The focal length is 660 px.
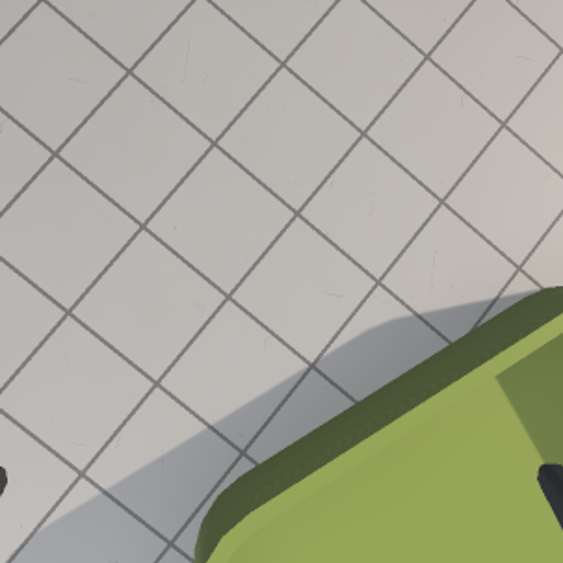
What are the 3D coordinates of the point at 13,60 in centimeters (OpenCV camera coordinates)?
(-12.6, -10.5, 31.0)

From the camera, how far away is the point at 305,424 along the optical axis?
32.6cm

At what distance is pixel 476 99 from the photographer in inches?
13.36

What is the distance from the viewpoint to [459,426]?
333 mm

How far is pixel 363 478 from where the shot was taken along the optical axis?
0.327 m

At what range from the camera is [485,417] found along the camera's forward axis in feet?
1.099

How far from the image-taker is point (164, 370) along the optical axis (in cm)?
31.8

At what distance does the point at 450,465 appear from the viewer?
0.332 m

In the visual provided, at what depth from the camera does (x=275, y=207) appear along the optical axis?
12.81 inches

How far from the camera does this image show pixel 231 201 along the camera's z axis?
32.3cm

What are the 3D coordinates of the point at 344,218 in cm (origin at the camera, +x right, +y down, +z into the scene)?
(3.2, -3.2, 33.0)
